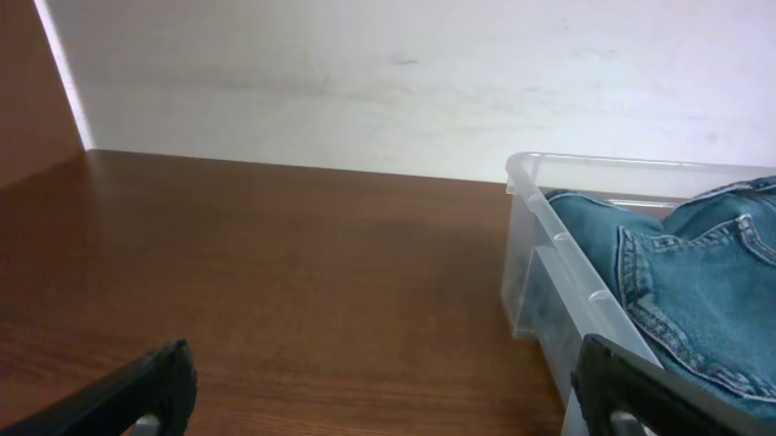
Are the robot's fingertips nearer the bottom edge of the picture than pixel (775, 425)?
no

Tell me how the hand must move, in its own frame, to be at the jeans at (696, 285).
right by 205 millimetres / down by 81 millimetres / forward by 143 millimetres

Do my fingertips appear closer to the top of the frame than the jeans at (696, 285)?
no

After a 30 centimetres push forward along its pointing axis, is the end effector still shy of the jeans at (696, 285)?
no

